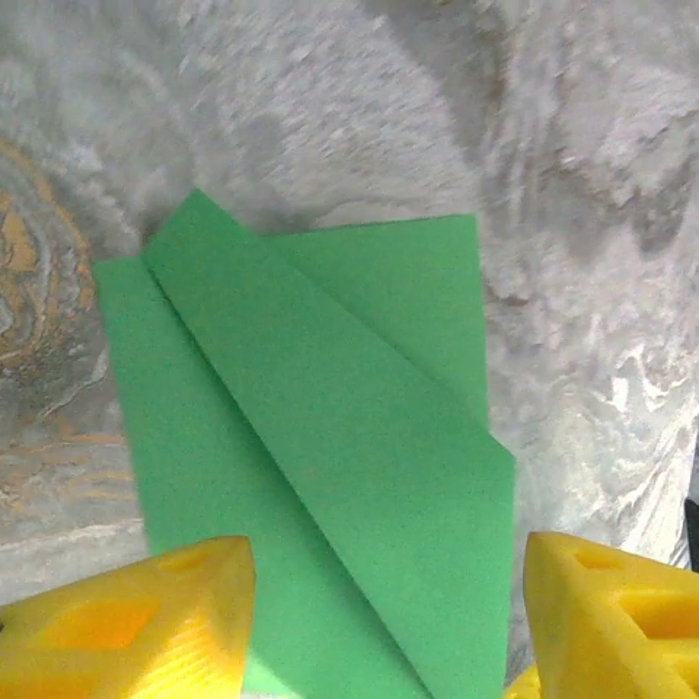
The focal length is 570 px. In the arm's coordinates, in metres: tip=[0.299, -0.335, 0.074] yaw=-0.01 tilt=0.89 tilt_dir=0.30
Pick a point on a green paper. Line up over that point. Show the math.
Green paper: pixel (405, 277)
Where the gripper would land: (202, 474)
Gap right in the picture: about 0.046 m
Gap up in the picture: about 0.042 m
Picture right, in the arm's axes = (cos(yaw), sin(yaw)) = (cos(-0.01), sin(-0.01)) = (1.000, -0.010)
Picture up, in the arm's axes = (-sin(yaw), cos(yaw)) = (0.010, 1.000)
Move = gap right * picture right + gap up * picture up = 0.046 * (1.000, -0.010) + 0.042 * (0.010, 1.000) = (0.046, 0.042) m
Target = tip + move = (0.299, -0.335) + (0.046, 0.042) = (0.345, -0.293) m
Length of the move = sqrt(0.046^2 + 0.042^2) = 0.062 m
Already lined up (within 0.02 m)? 0.062 >= 0.02, so no
